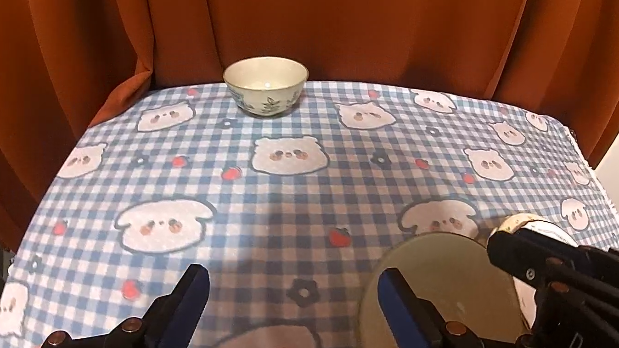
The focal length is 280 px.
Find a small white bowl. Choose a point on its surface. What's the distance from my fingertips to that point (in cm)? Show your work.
Where the fingertips would meet: pixel (290, 267), depth ~ 13.1 cm
Small white bowl: pixel (254, 75), depth ~ 42.5 cm
Ahead = object depth - fingertip depth = 42.5 - 13.1 = 29.4 cm
Right of the fingertips ~ -6.0 cm
Down from the fingertips ~ -22.5 cm
Total distance = sqrt(ahead**2 + right**2 + down**2) = sqrt(29.4**2 + (-6.0)**2 + (-22.5)**2) = 37.5 cm
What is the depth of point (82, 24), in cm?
35.1
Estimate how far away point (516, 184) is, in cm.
35.7
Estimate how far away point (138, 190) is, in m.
0.322
